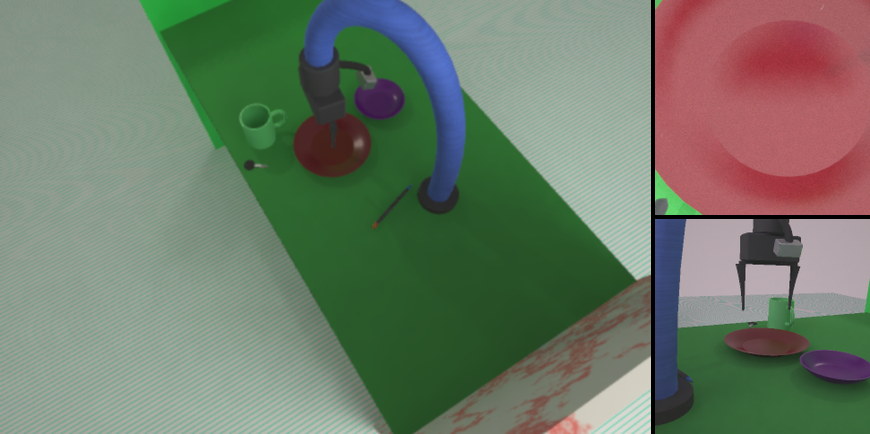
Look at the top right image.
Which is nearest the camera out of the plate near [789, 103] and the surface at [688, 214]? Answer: plate near [789, 103]
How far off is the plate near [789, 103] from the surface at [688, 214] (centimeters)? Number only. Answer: 11.7
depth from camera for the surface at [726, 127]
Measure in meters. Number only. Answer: 0.212
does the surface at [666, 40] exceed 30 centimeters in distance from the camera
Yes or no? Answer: No.
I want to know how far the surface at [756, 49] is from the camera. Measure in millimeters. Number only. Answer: 192
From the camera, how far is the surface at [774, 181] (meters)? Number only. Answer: 0.223
